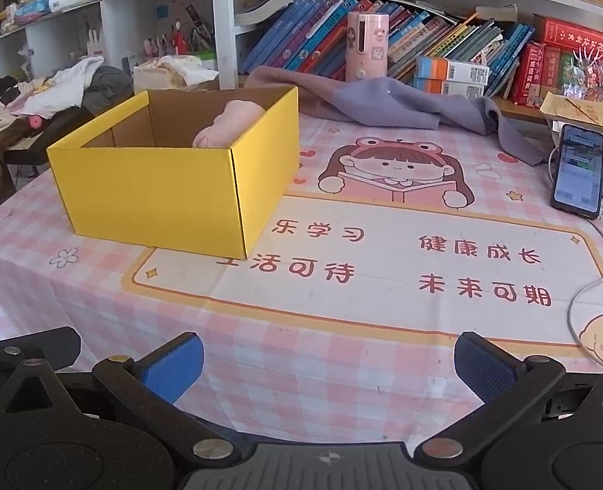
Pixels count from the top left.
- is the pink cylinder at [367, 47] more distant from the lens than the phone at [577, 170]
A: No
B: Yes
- B
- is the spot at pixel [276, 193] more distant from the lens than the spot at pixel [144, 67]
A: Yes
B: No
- B
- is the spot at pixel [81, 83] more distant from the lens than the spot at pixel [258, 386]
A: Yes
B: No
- A
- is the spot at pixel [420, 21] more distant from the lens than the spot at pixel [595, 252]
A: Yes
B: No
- A
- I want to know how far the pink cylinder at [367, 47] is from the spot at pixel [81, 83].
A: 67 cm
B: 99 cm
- A
